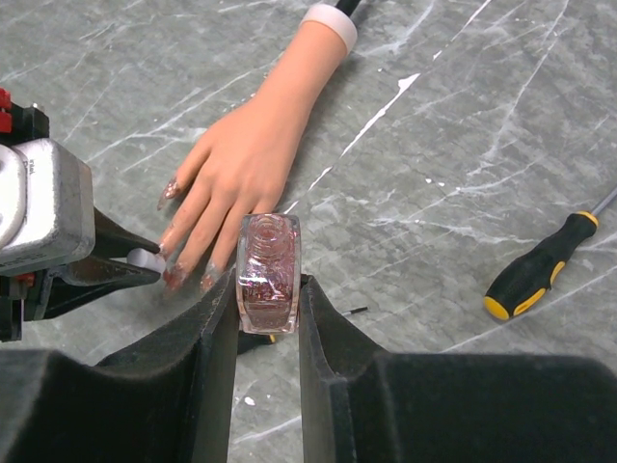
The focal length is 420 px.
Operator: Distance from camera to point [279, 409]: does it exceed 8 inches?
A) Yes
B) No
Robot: A
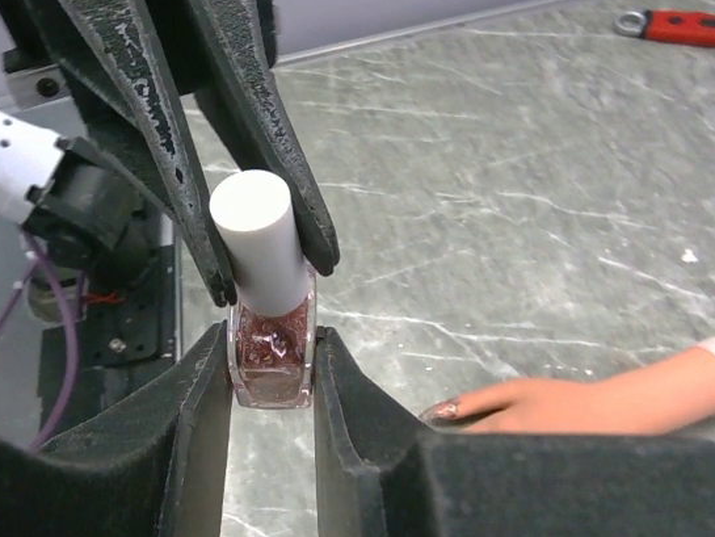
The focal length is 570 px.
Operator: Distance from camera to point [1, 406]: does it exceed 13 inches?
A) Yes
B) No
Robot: A
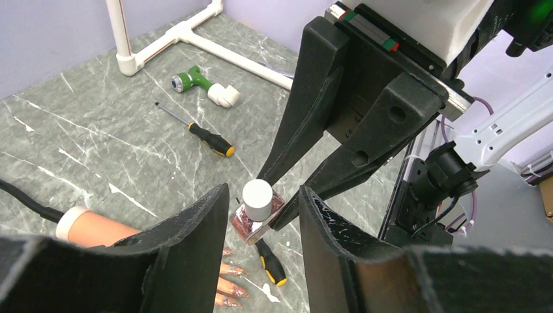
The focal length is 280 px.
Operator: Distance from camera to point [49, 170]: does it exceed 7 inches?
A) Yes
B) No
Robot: A
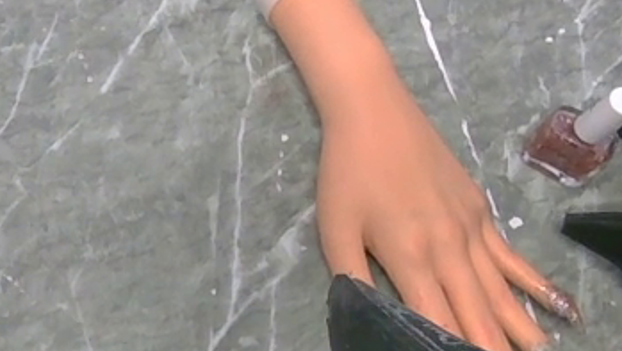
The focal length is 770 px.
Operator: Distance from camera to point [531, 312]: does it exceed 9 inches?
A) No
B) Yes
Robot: B
